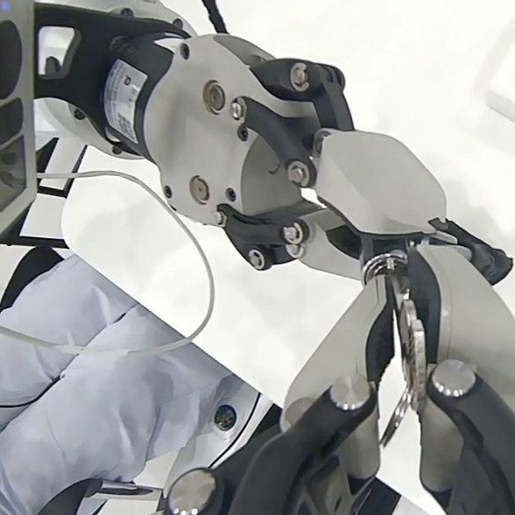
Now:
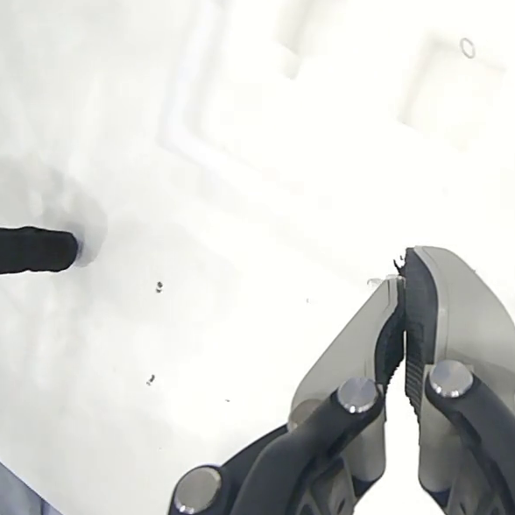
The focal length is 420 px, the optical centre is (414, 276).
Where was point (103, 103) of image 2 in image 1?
[401, 61]
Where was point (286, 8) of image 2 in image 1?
out of view
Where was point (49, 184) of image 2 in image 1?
hidden
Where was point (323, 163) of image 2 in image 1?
out of view
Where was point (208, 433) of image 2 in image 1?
hidden
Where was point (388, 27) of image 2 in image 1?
out of view
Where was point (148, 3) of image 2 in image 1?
out of view
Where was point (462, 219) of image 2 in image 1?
out of view
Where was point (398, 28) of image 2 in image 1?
out of view
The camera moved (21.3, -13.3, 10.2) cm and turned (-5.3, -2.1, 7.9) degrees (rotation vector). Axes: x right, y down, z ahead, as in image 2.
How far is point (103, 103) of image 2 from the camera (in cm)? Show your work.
Same point in image 1: (401, 61)
Lens distortion: too large to triangulate
Depth ≈ 32.2 cm
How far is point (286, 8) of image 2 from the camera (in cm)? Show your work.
Same point in image 1: out of view, so can't triangulate
Depth ≈ 23.1 cm
